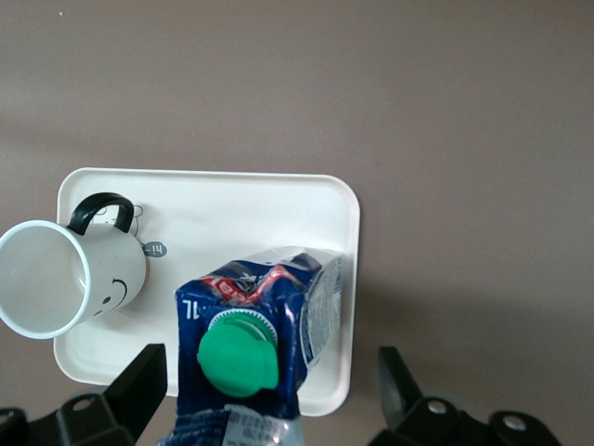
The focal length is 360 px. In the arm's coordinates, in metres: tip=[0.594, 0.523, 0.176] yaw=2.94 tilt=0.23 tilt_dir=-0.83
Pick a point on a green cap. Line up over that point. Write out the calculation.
Green cap: pixel (238, 360)
Where the gripper would land: (275, 355)
Gap right in the image ≈ -0.009 m
Gap up in the image ≈ 0.006 m
Image right, in the arm's axes = (cos(yaw), sin(yaw)) = (cos(2.94), sin(2.94)) = (-0.980, 0.200)
Image up, in the arm's axes = (-sin(yaw), cos(yaw)) = (-0.200, -0.980)
Move = gap right × image right + gap up × image up = -0.009 × (-0.980, 0.200) + 0.006 × (-0.200, -0.980) = (0.008, -0.008) m
Target = tip + move = (0.594, 0.523) + (0.008, -0.008) = (0.602, 0.515) m
Length of the move = √(0.008² + (-0.008)²) = 0.011 m
Already lined up (within 0.02 m)? 0.011 < 0.02, so yes
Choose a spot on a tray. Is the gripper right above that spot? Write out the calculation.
Tray: pixel (199, 220)
Where the gripper would land: (275, 355)
Gap right in the image ≈ -0.118 m
Gap up in the image ≈ 0.068 m
Image right, in the arm's axes = (cos(yaw), sin(yaw)) = (cos(2.94), sin(2.94)) = (-0.980, 0.200)
Image up, in the arm's axes = (-sin(yaw), cos(yaw)) = (-0.200, -0.980)
Move = gap right × image right + gap up × image up = -0.118 × (-0.980, 0.200) + 0.068 × (-0.200, -0.980) = (0.102, -0.090) m
Target = tip + move = (0.594, 0.523) + (0.102, -0.090) = (0.696, 0.433) m
Length of the move = √(0.102² + (-0.090)²) = 0.136 m
Lined up (within 0.02 m)? 0.136 ≥ 0.02, so no
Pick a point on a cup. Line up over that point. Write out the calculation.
Cup: pixel (96, 282)
Where the gripper would land: (275, 355)
Gap right in the image ≈ -0.171 m
Gap up in the image ≈ 0.017 m
Image right, in the arm's axes = (cos(yaw), sin(yaw)) = (cos(2.94), sin(2.94)) = (-0.980, 0.200)
Image up, in the arm's axes = (-sin(yaw), cos(yaw)) = (-0.200, -0.980)
Move = gap right × image right + gap up × image up = -0.171 × (-0.980, 0.200) + 0.017 × (-0.200, -0.980) = (0.164, -0.051) m
Target = tip + move = (0.594, 0.523) + (0.164, -0.051) = (0.758, 0.472) m
Length of the move = √(0.164² + (-0.051)²) = 0.172 m
Already lined up (within 0.02 m)? 0.172 ≥ 0.02, so no
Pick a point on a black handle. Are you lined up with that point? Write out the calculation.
Black handle: pixel (94, 203)
Where the gripper would land: (275, 355)
Gap right in the image ≈ -0.180 m
Gap up in the image ≈ 0.082 m
Image right, in the arm's axes = (cos(yaw), sin(yaw)) = (cos(2.94), sin(2.94)) = (-0.980, 0.200)
Image up, in the arm's axes = (-sin(yaw), cos(yaw)) = (-0.200, -0.980)
Move = gap right × image right + gap up × image up = -0.180 × (-0.980, 0.200) + 0.082 × (-0.200, -0.980) = (0.160, -0.116) m
Target = tip + move = (0.594, 0.523) + (0.160, -0.116) = (0.754, 0.407) m
Length of the move = √(0.160² + (-0.116)²) = 0.198 m
Lined up (within 0.02 m)? 0.198 ≥ 0.02, so no
